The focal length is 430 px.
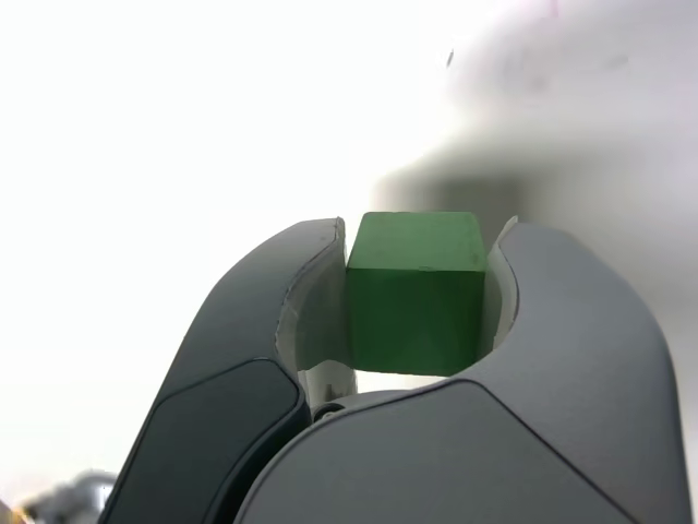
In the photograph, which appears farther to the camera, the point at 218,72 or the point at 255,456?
the point at 218,72

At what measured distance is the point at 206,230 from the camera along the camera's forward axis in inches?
10.17

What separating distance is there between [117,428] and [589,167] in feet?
1.346

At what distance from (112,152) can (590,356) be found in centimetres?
26.1

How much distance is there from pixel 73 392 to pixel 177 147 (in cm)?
25.8

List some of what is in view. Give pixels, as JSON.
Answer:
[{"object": "green cube", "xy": [416, 290]}]

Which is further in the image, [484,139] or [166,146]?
[166,146]

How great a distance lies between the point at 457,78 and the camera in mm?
192

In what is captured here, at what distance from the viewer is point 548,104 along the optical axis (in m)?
0.190

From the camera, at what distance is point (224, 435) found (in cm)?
6.4

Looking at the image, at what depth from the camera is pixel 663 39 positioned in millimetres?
171

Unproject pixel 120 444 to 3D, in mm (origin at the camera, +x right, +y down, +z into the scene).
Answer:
(-206, 166, 385)

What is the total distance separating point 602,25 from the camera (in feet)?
0.567

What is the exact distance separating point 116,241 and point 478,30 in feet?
0.796

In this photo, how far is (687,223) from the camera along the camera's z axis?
0.202 metres

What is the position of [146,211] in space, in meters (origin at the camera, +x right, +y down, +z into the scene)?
(-0.122, -0.031, 0.260)

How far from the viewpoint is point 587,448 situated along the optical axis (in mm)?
53

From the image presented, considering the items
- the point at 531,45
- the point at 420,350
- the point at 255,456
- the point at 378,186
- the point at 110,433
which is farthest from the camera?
the point at 110,433
